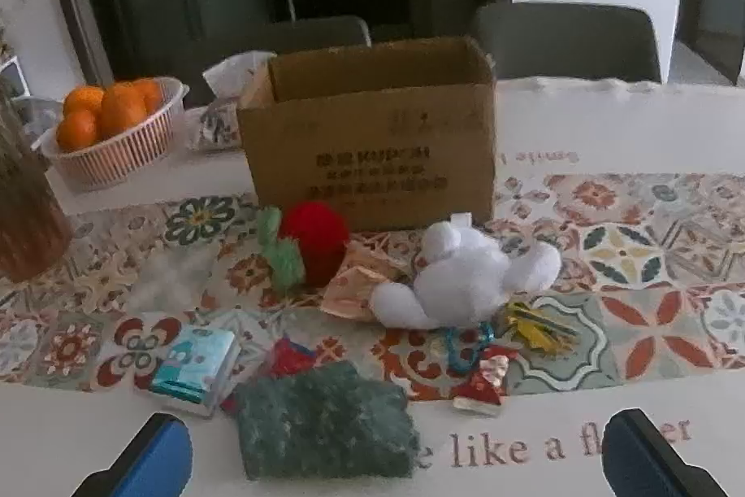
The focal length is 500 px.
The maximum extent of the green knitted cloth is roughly 119 mm.
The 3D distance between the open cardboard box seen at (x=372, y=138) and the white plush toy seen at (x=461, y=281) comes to 152 mm.
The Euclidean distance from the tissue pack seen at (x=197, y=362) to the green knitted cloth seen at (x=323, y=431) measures 125 mm.
